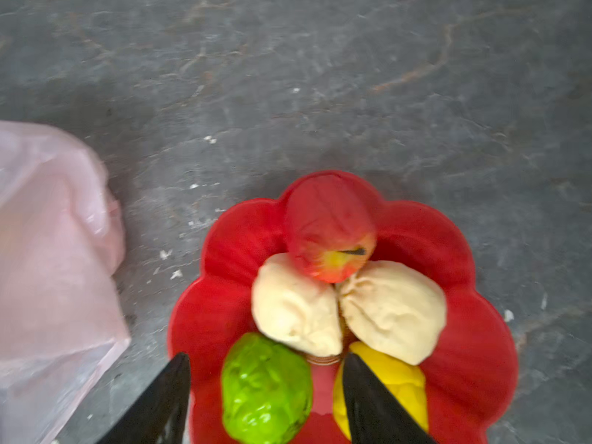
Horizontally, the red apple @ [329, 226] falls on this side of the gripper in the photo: right
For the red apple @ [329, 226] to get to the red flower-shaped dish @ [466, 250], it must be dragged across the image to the right.
